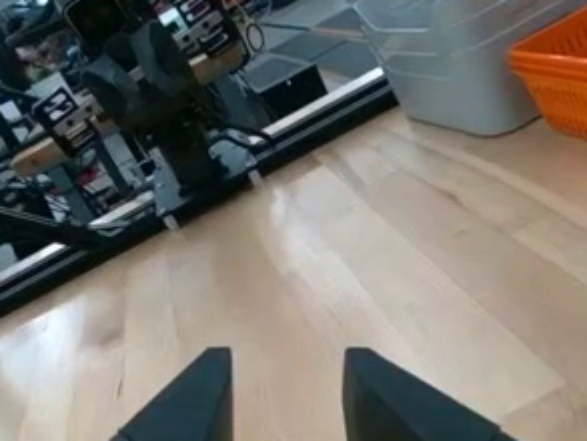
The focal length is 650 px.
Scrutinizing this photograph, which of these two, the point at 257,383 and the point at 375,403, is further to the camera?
the point at 257,383

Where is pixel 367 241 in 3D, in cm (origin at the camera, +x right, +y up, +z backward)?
(5.6, -1.7, -50.4)

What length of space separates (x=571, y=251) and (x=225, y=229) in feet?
1.189

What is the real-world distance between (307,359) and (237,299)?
12.6 centimetres

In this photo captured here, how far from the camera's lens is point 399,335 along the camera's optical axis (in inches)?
15.08

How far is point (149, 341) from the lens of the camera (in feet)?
1.689

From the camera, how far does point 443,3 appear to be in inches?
20.37

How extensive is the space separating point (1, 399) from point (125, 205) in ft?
1.187

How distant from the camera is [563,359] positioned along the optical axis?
0.311 metres

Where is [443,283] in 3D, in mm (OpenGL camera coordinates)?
(93, -40, -411)

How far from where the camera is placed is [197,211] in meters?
0.737

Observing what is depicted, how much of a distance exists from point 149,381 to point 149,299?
5.52 inches

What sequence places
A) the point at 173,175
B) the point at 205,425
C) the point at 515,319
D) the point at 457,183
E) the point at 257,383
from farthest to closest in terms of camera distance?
the point at 173,175 → the point at 457,183 → the point at 257,383 → the point at 515,319 → the point at 205,425

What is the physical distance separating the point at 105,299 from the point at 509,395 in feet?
1.446

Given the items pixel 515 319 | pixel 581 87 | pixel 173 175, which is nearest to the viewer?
pixel 515 319

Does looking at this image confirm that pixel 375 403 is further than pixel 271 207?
No

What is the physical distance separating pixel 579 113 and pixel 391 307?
0.202 m

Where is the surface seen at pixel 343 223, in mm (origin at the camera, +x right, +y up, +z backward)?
(41, -3, -551)

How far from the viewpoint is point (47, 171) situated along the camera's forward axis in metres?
2.003

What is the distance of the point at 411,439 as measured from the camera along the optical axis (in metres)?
0.077

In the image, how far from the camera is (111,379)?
1.595 ft

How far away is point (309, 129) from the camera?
2.525ft
